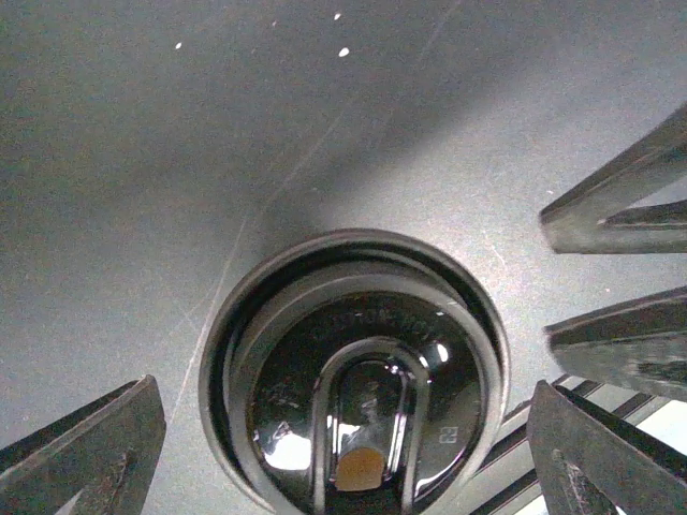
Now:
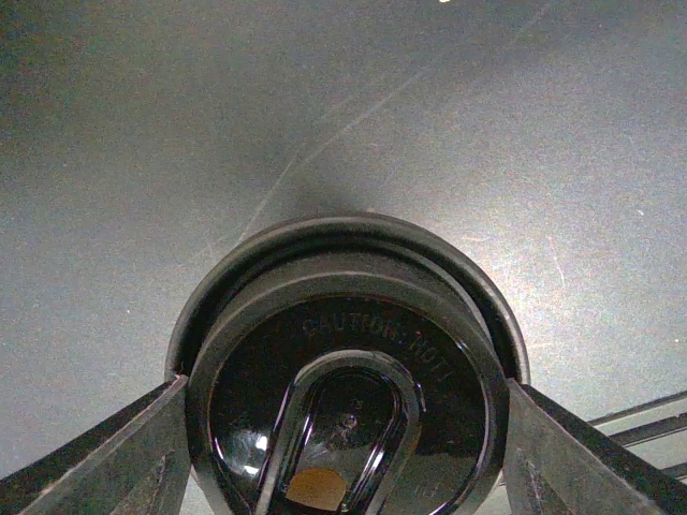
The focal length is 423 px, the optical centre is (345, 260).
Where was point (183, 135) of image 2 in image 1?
[137, 222]
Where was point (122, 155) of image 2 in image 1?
[82, 253]
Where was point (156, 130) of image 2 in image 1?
[110, 223]
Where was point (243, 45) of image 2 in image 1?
[174, 129]
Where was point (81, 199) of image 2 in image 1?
[50, 304]
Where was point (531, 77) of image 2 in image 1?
[433, 102]
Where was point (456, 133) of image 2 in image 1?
[382, 163]
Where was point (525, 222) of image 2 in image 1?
[460, 224]
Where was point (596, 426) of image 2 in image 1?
[564, 380]
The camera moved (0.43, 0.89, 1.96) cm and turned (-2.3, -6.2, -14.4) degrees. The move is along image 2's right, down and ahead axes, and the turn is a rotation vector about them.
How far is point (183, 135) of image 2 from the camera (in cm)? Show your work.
Match in image 1: (137, 222)
Lens distortion: small
With the camera's turn undone = (137, 222) rotated by (2.3, 6.2, 14.4) degrees = (207, 164)
Disparity in y = 164 - 135 = 29 px
Pixels from centre = 164 - 260 = -96 px
Depth = (focal length · move down - pixels from centre · move ahead) / disparity = (423 · 0.89 - (-96) · 1.96) / 29 = (376.47 - (-188.16)) / 29 = 564.63 / 29 = 19.5 cm
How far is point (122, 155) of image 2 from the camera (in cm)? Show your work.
Match in image 1: (82, 253)
Lens distortion: small
With the camera's turn undone = (82, 253) rotated by (2.3, 6.2, 14.4) degrees = (152, 181)
Disparity in x = 152 - 122 = 30 px
Pixels from centre = 152 - 345 = -193 px
Depth = (focal length · move right - pixels from centre · move ahead) / disparity = (423 · 0.43 - (-193) · 1.96) / 30 = (181.89 - (-378.28)) / 30 = 560.17 / 30 = 18.7 cm
